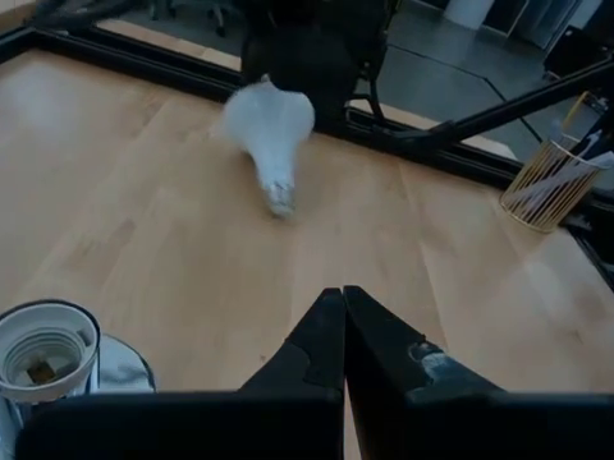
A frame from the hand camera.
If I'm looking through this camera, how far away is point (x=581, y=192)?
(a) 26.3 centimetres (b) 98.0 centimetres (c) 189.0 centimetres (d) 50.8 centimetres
(d)
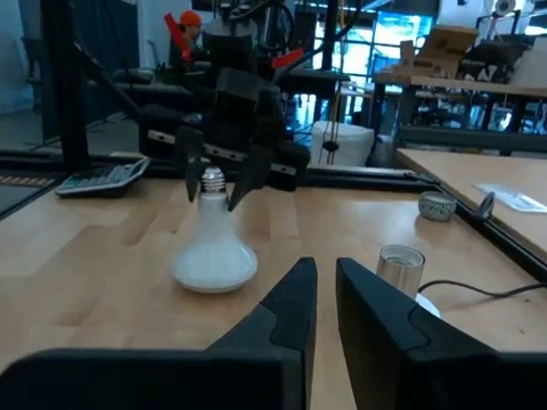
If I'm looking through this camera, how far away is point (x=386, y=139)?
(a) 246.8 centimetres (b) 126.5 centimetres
(a)
